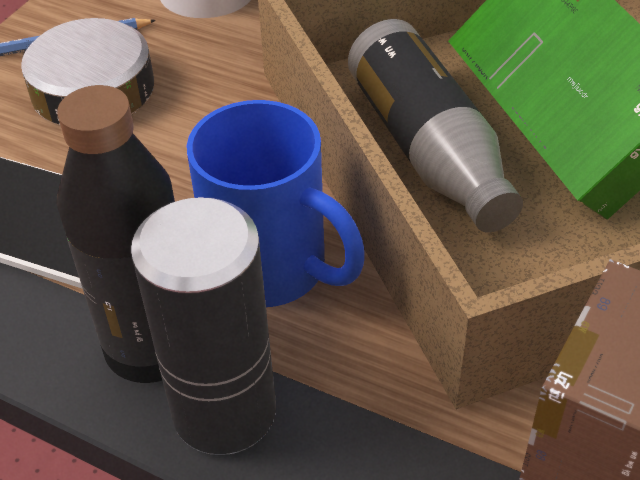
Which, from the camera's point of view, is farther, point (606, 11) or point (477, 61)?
point (477, 61)

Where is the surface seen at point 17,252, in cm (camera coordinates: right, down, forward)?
(-17.6, 0.7, 57.6)

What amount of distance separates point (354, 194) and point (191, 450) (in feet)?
0.567

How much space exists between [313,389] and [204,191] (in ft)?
0.386

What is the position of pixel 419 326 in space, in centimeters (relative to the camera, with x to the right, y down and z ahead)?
(5.3, 4.6, 52.3)

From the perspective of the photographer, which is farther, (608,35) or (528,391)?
(608,35)

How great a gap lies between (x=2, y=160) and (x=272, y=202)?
0.227 m

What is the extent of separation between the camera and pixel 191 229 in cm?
41.2

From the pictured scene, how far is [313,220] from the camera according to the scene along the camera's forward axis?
0.526 metres

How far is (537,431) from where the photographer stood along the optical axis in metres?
0.350

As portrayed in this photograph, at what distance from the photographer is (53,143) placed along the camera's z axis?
2.142 ft

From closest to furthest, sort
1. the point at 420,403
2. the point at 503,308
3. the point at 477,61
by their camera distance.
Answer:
the point at 503,308, the point at 420,403, the point at 477,61

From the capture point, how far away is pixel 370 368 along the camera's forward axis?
524mm

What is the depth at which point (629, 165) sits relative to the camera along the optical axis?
1.831 ft

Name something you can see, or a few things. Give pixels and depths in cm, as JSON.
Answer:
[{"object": "can", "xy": [208, 321], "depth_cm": 40.9}]

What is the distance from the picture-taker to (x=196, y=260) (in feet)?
1.311

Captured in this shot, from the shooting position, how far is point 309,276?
55.3 cm

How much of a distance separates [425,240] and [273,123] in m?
0.115
